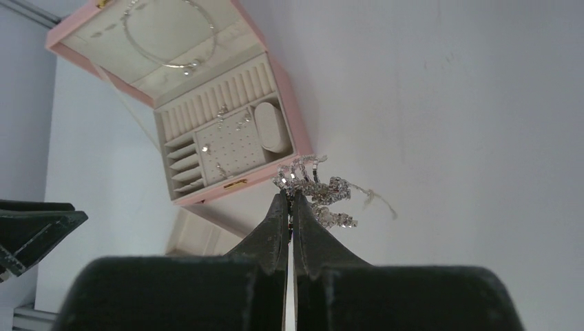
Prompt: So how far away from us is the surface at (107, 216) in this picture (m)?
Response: 0.634 m.

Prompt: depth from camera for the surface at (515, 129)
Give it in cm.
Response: 39.4 cm.

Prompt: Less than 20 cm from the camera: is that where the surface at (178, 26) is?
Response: No.

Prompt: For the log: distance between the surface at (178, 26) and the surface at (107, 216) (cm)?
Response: 45.1 cm.

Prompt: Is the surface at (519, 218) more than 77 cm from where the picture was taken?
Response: No.

